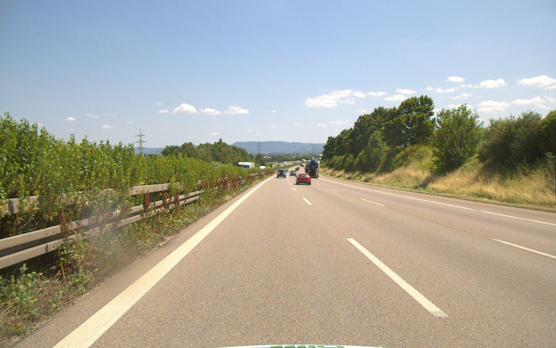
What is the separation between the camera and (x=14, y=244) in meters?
5.24

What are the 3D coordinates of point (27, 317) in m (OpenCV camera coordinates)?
(-2.50, 1.36, 4.58)

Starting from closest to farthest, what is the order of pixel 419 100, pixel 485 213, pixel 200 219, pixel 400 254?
pixel 400 254 → pixel 200 219 → pixel 485 213 → pixel 419 100

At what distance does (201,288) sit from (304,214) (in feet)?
37.7

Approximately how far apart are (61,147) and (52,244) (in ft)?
4.68

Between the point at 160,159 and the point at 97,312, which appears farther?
the point at 160,159

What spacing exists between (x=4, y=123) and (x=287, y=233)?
758 cm

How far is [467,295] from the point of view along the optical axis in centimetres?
599

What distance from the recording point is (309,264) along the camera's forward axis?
26.0 ft

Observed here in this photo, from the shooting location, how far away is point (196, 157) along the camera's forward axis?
2044 centimetres

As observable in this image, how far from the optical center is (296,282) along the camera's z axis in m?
6.54

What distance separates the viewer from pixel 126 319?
194 inches

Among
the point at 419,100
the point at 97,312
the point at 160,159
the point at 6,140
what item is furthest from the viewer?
the point at 419,100

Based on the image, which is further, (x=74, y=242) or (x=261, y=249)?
(x=261, y=249)

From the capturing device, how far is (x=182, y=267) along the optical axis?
7492mm

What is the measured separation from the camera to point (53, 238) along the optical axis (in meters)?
6.40

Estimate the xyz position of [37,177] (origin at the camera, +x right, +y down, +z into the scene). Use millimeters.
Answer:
(-3238, 77, 6183)

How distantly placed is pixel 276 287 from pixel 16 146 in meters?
3.69

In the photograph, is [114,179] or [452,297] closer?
[452,297]

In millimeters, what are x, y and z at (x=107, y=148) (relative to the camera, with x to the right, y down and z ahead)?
(-3489, -430, 9321)

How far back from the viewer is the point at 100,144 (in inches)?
329

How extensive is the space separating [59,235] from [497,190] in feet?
105

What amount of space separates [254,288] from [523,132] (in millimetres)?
36476
